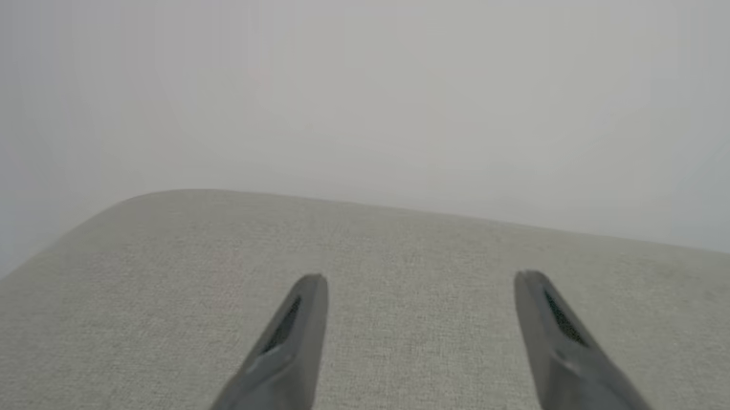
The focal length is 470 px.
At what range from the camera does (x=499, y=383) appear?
27.9 centimetres

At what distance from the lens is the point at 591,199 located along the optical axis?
0.66 m

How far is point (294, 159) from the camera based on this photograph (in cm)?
69.3

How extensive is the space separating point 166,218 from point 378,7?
0.35 m

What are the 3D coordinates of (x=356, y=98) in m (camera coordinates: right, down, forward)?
(-0.009, -0.144, 0.645)

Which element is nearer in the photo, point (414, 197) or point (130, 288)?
point (130, 288)

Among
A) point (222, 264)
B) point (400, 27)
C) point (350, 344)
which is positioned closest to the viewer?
point (350, 344)

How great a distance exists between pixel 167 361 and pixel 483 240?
290mm

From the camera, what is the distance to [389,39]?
60.5 cm

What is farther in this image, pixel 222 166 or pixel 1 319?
pixel 222 166

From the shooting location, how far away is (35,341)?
1.050 feet

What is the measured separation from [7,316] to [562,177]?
2.049 feet

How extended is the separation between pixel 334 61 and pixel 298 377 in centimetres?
58.6

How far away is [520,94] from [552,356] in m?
0.59

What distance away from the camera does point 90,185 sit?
2.479 feet

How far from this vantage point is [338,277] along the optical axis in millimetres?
379

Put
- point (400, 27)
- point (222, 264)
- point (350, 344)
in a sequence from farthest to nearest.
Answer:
point (400, 27) → point (222, 264) → point (350, 344)

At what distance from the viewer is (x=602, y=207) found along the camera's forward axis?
0.67 meters

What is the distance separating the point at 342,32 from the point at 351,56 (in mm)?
31

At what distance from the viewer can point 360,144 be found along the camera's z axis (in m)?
0.67

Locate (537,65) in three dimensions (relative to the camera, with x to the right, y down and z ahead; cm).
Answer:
(22.5, -18.4, 59.4)

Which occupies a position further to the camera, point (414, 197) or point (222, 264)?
point (414, 197)

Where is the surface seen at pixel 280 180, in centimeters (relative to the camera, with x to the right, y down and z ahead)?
(-11.9, -3.7, 70.8)
